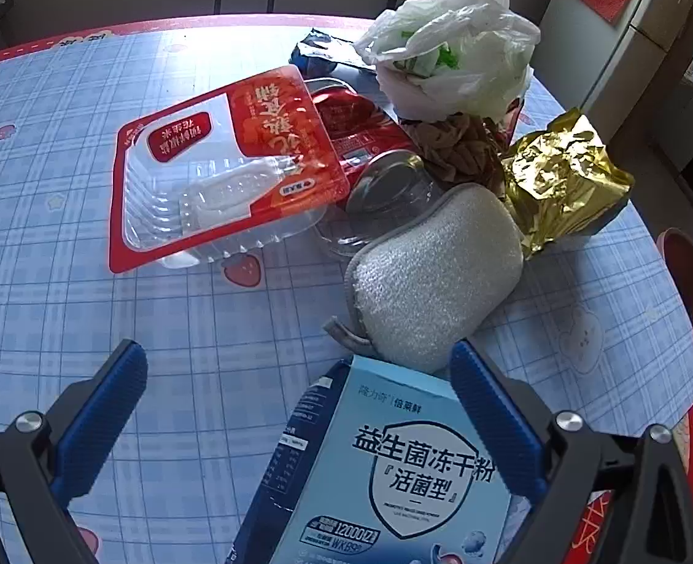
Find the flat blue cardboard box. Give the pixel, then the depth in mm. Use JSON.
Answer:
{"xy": [380, 508], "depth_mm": 161}

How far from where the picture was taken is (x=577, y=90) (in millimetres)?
1319

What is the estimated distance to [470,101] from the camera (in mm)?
260

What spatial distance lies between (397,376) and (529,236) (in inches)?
6.56

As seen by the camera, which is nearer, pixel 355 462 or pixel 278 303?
pixel 355 462

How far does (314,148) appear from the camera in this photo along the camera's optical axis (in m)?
0.202

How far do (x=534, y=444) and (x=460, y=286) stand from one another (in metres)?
0.172

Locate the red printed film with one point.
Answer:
[226,176]

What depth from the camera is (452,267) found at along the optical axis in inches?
9.37

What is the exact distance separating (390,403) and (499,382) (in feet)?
0.344

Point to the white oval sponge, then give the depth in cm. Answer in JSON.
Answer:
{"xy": [435, 274], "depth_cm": 23.2}

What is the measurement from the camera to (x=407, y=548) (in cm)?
15.1

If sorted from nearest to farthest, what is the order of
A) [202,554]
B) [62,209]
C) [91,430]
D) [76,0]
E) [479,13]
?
[91,430], [202,554], [479,13], [62,209], [76,0]

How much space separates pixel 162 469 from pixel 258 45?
0.443 metres

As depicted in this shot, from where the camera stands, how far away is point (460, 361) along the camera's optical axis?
112 millimetres

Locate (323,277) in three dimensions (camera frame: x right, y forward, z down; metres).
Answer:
(-0.015, 0.254, -0.003)

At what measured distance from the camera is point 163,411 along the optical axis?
18.9cm

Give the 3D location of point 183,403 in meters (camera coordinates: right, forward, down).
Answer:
(-0.090, 0.194, 0.072)

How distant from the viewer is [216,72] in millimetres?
340

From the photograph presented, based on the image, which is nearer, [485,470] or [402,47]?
[485,470]
